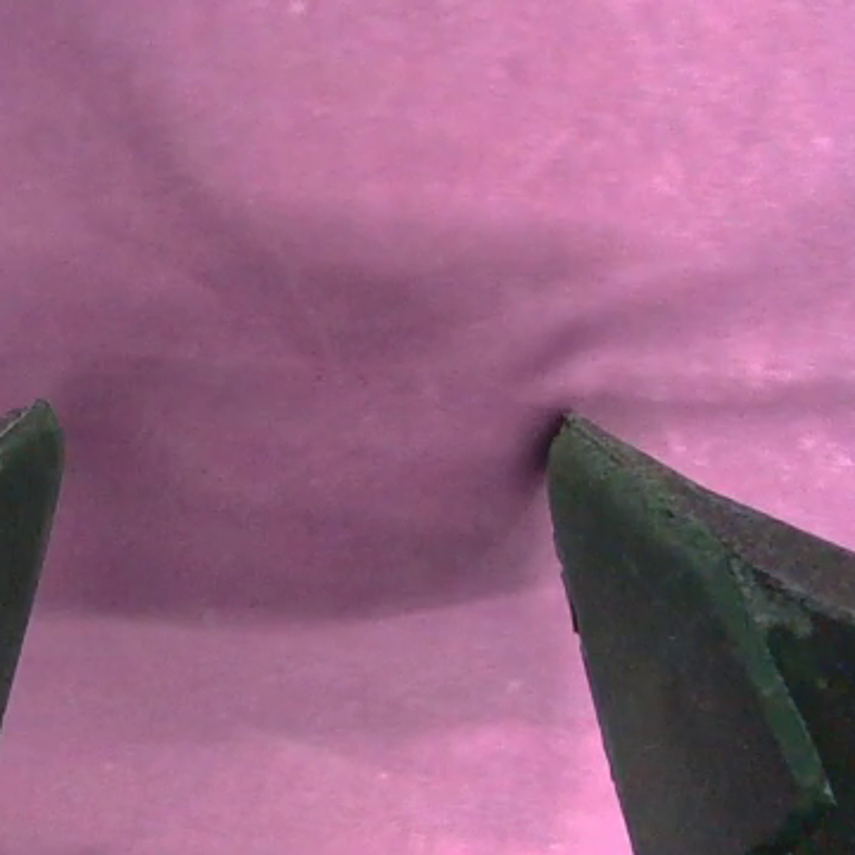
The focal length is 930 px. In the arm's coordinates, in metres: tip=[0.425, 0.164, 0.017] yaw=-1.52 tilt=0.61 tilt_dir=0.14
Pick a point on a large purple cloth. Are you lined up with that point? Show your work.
Large purple cloth: at (321, 117)
Where the gripper would land, going straight down: (298, 427)
Gap right in the image ≈ 0.003 m
Gap up in the image ≈ 0.050 m
Image right, in the arm's axes = (cos(yaw), sin(yaw)) = (cos(-1.52), sin(-1.52)) = (0.051, -0.999)
Image up, in the arm's axes = (-sin(yaw), cos(yaw)) = (0.999, 0.051)
Move = gap right × image right + gap up × image up = 0.003 × (0.051, -0.999) + 0.050 × (0.999, 0.051) = (0.050, 0.000) m
New position = tip + move = (0.425, 0.164) + (0.050, 0.000) = (0.475, 0.164) m
Length of the move = √(0.050² + 0.000²) = 0.050 m
Lined up (within 0.02 m)? 0.050 ≥ 0.02, so no
